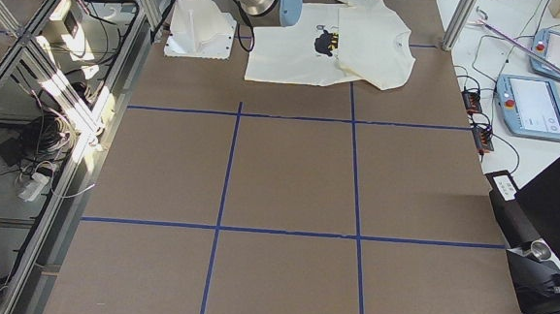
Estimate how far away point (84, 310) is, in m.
0.90
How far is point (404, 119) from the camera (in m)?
1.25
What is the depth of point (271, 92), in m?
1.31
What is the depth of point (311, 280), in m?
0.94
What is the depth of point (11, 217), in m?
1.79
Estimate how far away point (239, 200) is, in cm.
107.2
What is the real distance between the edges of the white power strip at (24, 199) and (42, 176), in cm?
14.8
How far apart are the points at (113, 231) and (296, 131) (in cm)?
62.9
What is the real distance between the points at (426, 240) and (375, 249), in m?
0.15
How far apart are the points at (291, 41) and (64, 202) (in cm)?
145.8
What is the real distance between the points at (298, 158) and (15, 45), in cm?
130.0
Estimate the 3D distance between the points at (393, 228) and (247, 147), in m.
0.51
